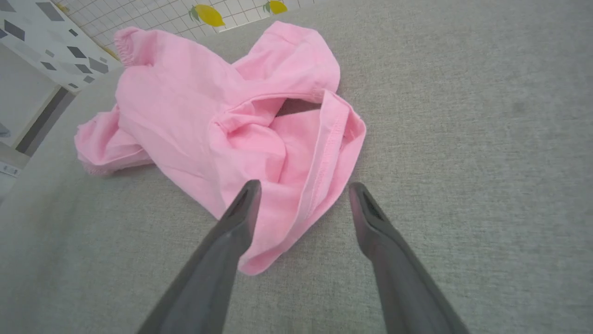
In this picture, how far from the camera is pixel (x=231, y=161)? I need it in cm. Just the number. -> 14
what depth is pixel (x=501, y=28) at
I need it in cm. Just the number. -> 18
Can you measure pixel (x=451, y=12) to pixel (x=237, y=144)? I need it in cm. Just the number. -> 23
